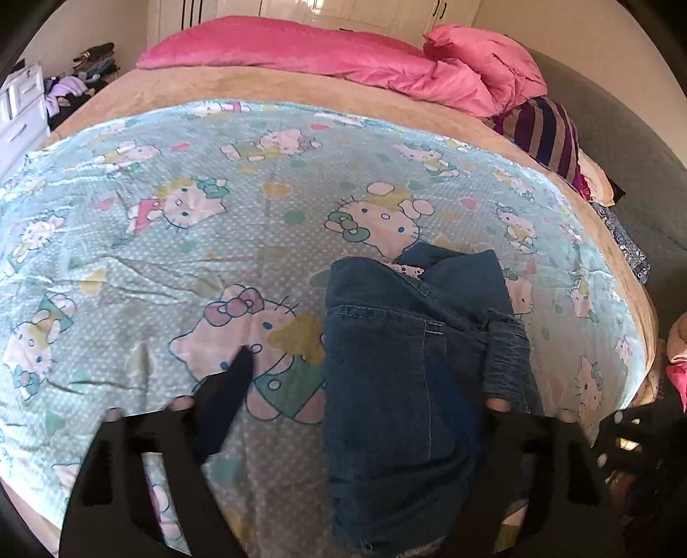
**Question:** How far are the striped cloth at [545, 137] and the point at [234, 235] from each other? Use a full sentence.
**Answer:** The striped cloth at [545, 137] and the point at [234, 235] sit about 106.3 centimetres from each other.

**Question:** How far are the point at [337, 386] and the Hello Kitty bedsheet at [171, 240] from each other? Use a full sentence.
**Answer:** The point at [337, 386] and the Hello Kitty bedsheet at [171, 240] sit about 19.2 centimetres from each other.

**Question:** How far are the point at [426, 352] and the point at [365, 341] from each other? Use a full sentence.
**Answer:** The point at [426, 352] and the point at [365, 341] sit about 3.7 centimetres from each other.

**Question:** How far are the point at [298, 435] and the point at [452, 353] from each other? Use a full sentence.
**Answer:** The point at [298, 435] and the point at [452, 353] sit about 10.9 centimetres from each other.

